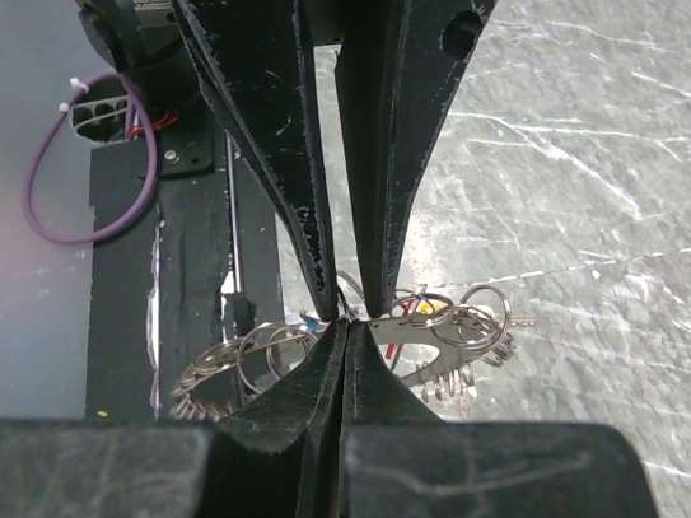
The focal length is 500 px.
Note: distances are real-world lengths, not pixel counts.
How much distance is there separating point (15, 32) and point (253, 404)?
25.60 inches

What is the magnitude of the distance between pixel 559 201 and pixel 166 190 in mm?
350

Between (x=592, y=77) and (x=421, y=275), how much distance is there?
278 millimetres

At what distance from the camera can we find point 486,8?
0.091 meters

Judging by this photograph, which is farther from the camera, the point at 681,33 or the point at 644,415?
the point at 681,33

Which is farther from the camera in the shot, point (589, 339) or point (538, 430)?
point (589, 339)

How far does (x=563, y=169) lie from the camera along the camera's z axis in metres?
0.443

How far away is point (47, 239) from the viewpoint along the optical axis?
1.460 feet

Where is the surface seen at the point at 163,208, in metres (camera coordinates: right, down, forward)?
(-0.161, -0.045, 0.452)

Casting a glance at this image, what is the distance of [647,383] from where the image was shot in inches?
14.08

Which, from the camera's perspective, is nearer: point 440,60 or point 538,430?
point 538,430

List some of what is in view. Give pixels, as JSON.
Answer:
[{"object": "keyring", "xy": [465, 327]}]

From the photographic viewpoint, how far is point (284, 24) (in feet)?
0.282

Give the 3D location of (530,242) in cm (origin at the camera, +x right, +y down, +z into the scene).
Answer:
(15.5, -1.4, 41.4)

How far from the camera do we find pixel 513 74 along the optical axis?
0.495 metres

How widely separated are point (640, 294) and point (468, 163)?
0.181m

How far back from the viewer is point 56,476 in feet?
0.107

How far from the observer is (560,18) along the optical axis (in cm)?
52.4
